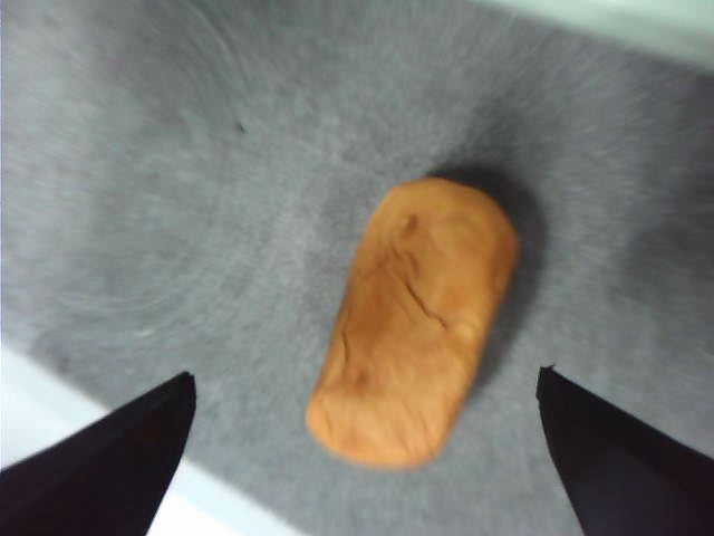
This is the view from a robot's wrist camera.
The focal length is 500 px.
(1) Can I get the width of the orange-brown potato at (437,250)? Use centimeters.
Solution: Approximately 4.2 centimeters
(2) Okay, and how long is the orange-brown potato at (437,250)? Use centimeters.
Solution: Approximately 8.9 centimeters
(3) how far away is the orange-brown potato at (437,250) from the camera in this shot
Use centimeters.
Solution: Approximately 14.0 centimeters
